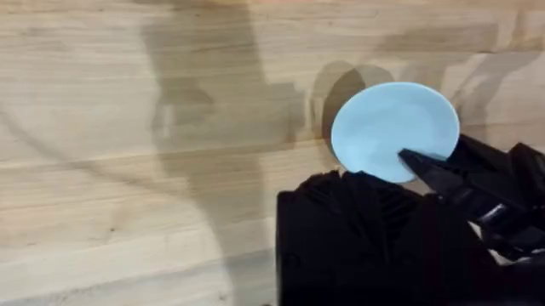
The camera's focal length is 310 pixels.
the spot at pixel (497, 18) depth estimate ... 35.3 centimeters.
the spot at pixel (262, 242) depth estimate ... 37.1 centimeters.
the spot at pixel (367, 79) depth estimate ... 32.9 centimeters.
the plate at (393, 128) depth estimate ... 31.8 centimeters.
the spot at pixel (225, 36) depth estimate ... 26.8 centimeters.
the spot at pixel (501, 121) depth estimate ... 42.1 centimeters.
